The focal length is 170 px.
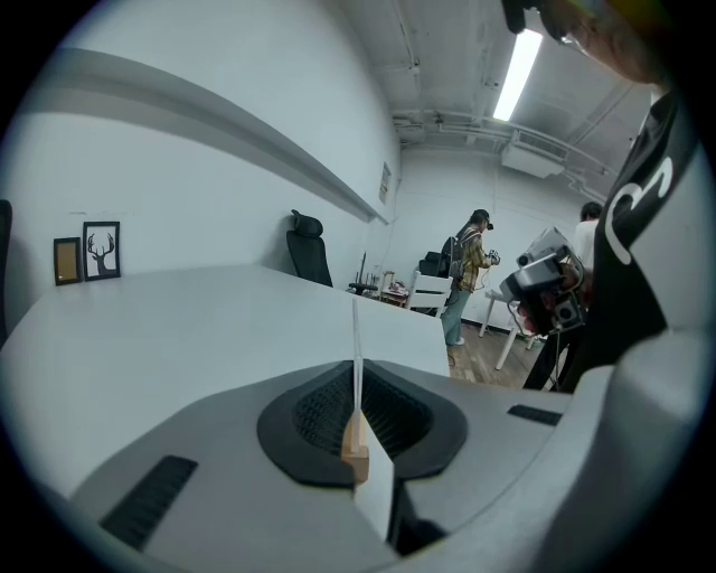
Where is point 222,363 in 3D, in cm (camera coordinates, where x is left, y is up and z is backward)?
(20.0, -11.8, -19.7)

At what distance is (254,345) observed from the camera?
26.0cm

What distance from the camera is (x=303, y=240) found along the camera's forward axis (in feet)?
3.466

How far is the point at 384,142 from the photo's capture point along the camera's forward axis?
68.58 inches

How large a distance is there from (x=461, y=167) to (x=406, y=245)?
63.72 inches

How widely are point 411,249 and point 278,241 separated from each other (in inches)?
86.33

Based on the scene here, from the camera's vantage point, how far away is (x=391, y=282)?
2.237 metres

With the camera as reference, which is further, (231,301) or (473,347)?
(473,347)

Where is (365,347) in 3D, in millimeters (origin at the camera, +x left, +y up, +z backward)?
(-17, -129, -328)

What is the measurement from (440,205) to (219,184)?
2786mm

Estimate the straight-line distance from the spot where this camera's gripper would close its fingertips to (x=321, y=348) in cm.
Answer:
21.5

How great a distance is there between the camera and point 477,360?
1537 millimetres

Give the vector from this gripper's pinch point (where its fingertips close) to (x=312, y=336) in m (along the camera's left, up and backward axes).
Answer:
(0.099, -0.055, -0.223)

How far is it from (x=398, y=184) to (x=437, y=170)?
27.25 inches

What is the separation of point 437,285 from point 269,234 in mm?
1137

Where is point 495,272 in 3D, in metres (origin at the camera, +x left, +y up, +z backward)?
(-2.178, 0.178, -2.231)

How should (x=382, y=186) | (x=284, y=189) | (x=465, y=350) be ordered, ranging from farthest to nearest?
(x=382, y=186) > (x=465, y=350) > (x=284, y=189)

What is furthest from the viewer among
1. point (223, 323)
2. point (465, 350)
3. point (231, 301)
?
point (465, 350)

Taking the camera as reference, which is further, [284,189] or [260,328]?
[284,189]

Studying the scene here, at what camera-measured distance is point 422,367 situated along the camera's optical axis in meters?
0.284

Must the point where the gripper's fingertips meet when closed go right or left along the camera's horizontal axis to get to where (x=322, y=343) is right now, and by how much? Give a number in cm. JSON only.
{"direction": "left", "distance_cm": 7.5}

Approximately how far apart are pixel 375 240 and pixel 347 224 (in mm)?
799

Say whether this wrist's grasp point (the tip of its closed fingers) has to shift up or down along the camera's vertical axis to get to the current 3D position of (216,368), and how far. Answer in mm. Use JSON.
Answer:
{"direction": "down", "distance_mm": 68}

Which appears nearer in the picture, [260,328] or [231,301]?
[260,328]

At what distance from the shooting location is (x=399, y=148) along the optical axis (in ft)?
7.656

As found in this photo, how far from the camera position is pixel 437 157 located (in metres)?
2.254

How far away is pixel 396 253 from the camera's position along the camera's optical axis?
2.767m
